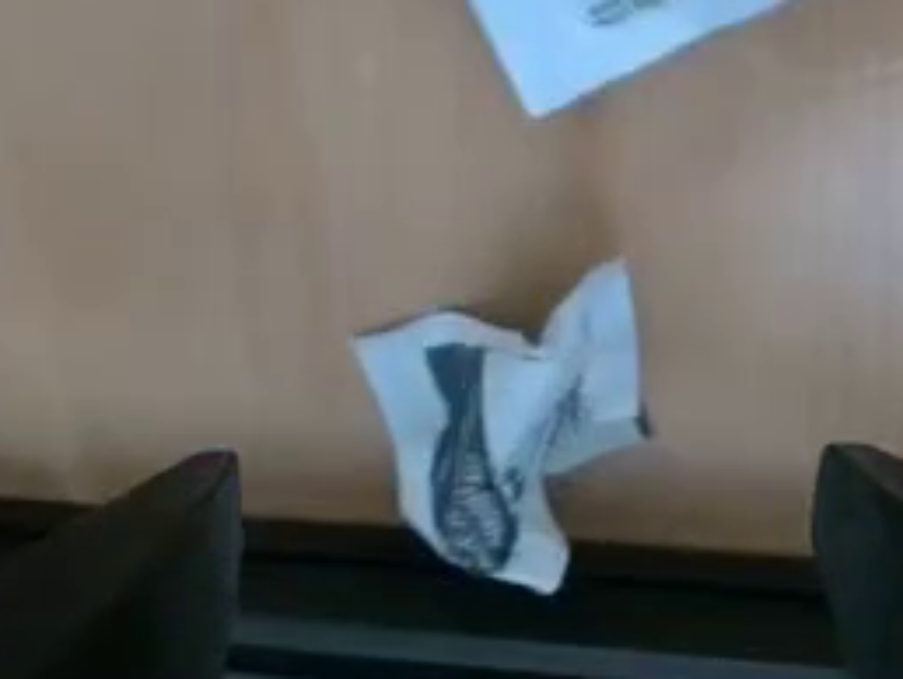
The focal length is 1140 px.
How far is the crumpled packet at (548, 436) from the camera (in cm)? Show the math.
Actual span: about 3.7 cm
Edges: (397, 479), (643, 410)
Span in the image = sqrt((643 - 397)^2 + (479 - 410)^2) = 255 px
Distance = focal length * actual span / span in the image = 1140 * 3.7 / 255 = 16.5 cm
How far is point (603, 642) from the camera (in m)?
0.165
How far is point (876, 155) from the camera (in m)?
0.132
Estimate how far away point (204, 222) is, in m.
0.152
